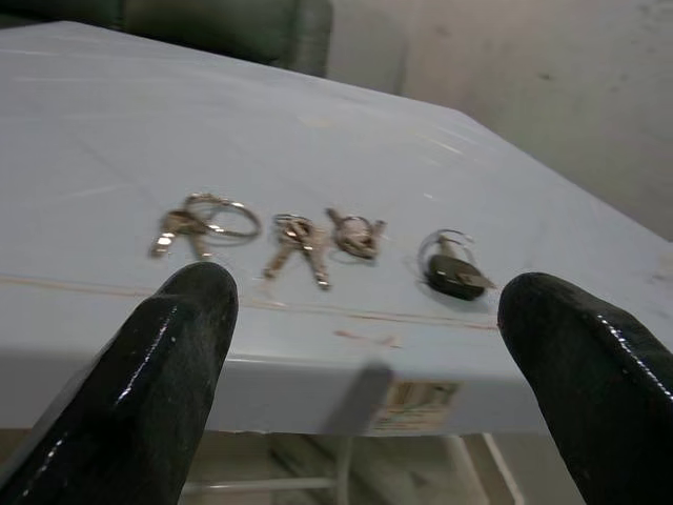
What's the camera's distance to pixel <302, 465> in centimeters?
about 92.1 centimeters
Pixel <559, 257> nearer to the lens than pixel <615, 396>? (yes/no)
no
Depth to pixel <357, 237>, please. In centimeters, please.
about 27.1 centimeters
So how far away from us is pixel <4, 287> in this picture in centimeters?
about 16.5 centimeters
